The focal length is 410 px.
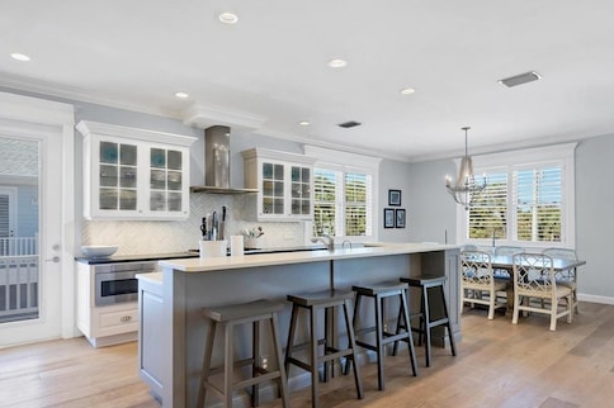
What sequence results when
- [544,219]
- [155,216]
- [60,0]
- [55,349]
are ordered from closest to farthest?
[60,0] → [55,349] → [155,216] → [544,219]

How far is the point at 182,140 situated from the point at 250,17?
7.83ft

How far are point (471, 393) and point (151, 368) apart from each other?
234 centimetres

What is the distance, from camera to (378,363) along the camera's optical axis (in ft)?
10.1

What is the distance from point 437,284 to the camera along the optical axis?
384cm

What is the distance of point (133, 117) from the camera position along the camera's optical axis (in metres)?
4.88

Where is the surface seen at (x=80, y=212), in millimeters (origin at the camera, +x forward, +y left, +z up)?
(4422, 2478, -94)

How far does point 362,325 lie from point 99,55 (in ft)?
10.7

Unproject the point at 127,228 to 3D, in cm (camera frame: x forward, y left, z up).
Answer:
(473, 210, -29)

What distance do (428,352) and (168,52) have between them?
3389 mm

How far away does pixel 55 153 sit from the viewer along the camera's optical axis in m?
4.34

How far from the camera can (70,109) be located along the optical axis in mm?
4369

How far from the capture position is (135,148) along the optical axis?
4560 mm

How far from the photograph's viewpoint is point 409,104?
4.95m

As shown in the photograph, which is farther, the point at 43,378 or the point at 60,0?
the point at 43,378

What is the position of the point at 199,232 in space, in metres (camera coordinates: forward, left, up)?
(5.34, 1.42, -0.38)

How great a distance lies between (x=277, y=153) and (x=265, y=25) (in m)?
2.95

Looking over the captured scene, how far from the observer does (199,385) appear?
2.53 meters

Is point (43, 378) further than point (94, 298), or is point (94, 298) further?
point (94, 298)

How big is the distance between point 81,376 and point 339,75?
138 inches

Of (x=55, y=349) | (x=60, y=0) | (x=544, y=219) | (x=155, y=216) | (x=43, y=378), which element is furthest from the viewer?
(x=544, y=219)

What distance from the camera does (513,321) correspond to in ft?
16.7

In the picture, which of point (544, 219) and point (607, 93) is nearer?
point (607, 93)
